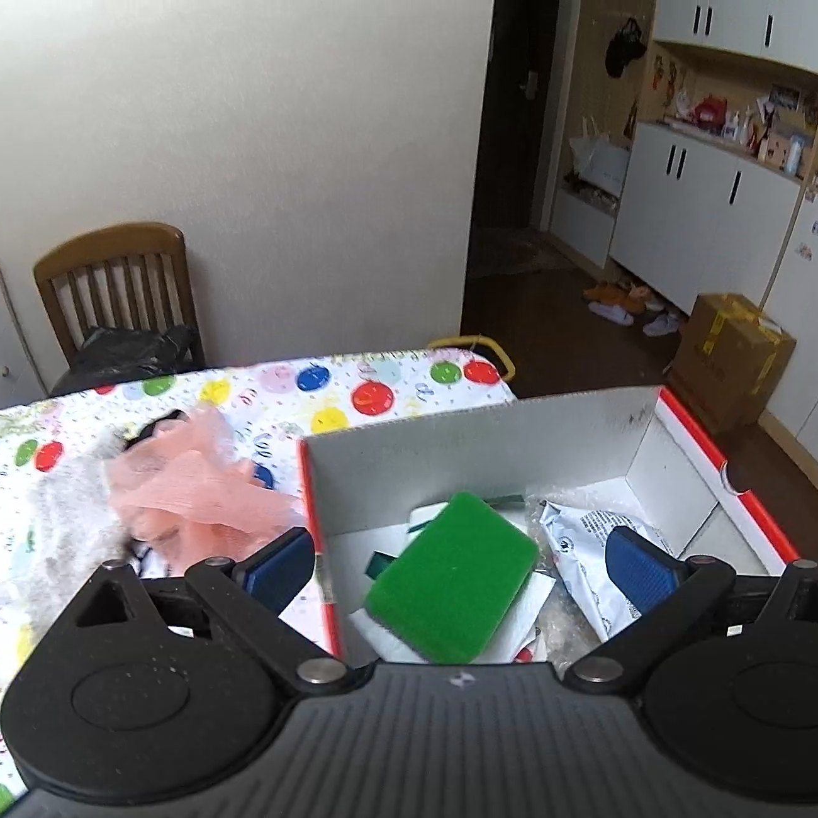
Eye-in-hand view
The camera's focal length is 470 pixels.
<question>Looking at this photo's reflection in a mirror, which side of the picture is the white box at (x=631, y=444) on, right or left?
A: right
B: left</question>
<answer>B</answer>
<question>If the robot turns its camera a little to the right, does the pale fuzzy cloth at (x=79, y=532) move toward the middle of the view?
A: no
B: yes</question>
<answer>A</answer>
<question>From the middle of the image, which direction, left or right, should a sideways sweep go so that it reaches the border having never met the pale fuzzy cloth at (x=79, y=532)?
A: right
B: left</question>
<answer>A</answer>
